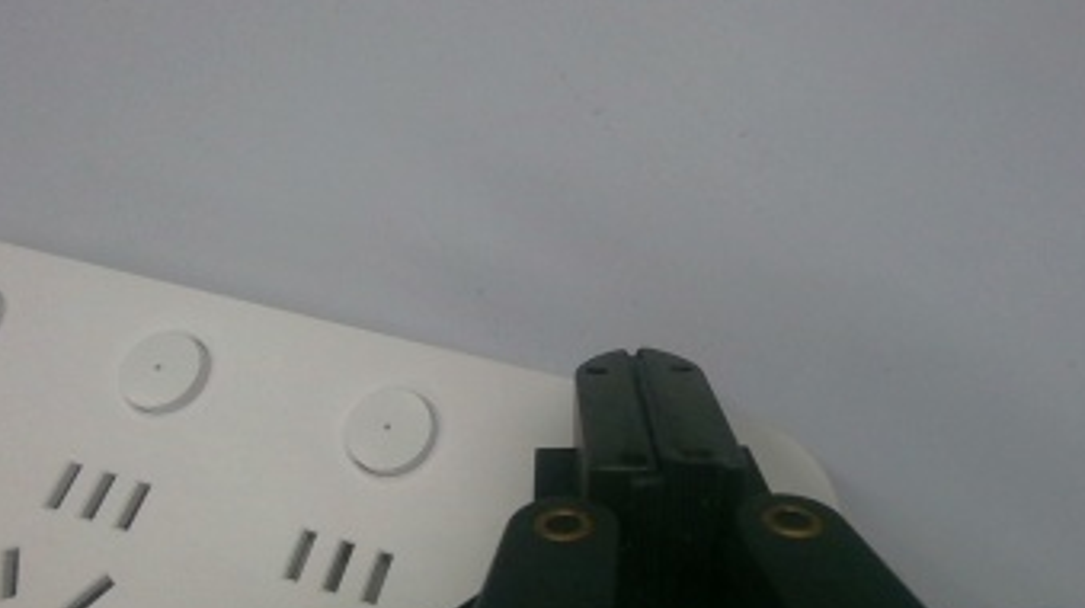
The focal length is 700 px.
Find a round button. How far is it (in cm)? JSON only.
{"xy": [388, 430], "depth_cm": 11.1}
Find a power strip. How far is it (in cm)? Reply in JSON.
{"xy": [196, 472], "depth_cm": 11.0}
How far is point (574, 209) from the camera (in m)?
0.17
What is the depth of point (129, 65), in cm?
19.1
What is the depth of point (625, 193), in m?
0.17
